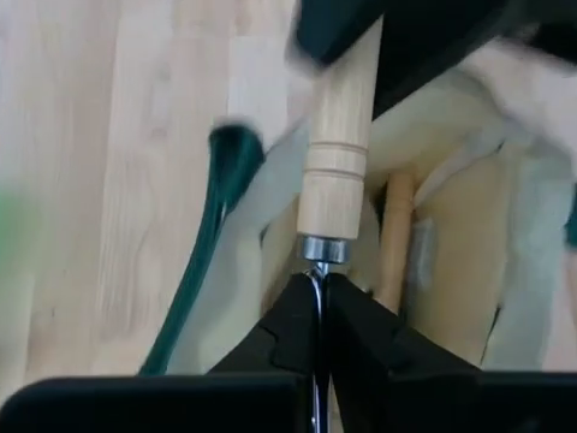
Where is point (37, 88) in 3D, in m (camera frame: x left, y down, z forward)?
(0.193, -0.099, 0.292)

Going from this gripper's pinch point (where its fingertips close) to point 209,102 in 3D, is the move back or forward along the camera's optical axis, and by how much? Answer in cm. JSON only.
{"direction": "forward", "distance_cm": 18.0}

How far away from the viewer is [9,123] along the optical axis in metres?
0.287

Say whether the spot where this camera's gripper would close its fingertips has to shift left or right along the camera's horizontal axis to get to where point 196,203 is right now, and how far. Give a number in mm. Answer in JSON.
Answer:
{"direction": "left", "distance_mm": 72}

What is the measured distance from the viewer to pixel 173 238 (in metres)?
0.272

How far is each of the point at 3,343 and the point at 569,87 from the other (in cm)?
44.4

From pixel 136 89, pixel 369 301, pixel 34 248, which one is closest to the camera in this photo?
pixel 369 301

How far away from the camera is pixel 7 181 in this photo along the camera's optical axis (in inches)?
10.98

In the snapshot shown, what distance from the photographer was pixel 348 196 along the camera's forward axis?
0.100m

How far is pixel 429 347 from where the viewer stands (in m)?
0.066

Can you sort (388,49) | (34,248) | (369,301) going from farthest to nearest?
(34,248) > (388,49) > (369,301)

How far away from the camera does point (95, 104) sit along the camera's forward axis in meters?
0.290

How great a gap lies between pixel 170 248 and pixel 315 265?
0.193 metres

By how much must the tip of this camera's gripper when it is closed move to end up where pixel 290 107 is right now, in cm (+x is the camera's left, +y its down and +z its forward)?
(0.5, -10.1, 17.9)

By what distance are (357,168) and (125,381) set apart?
7.8 cm

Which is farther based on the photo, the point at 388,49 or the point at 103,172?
the point at 103,172

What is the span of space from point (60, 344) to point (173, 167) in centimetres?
14.4

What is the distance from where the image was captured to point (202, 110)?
289 mm

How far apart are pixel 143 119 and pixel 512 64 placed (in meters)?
0.279

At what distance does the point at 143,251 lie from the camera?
270mm

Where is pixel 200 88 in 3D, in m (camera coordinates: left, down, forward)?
(0.067, -0.096, 0.292)

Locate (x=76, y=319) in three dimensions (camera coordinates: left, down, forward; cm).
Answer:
(14.6, 7.1, 26.2)

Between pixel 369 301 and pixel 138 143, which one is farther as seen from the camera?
pixel 138 143

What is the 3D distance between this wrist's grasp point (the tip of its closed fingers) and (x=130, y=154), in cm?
22.2

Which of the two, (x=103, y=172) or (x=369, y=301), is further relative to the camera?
(x=103, y=172)

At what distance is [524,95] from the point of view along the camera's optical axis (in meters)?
0.291

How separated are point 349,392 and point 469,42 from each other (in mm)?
94
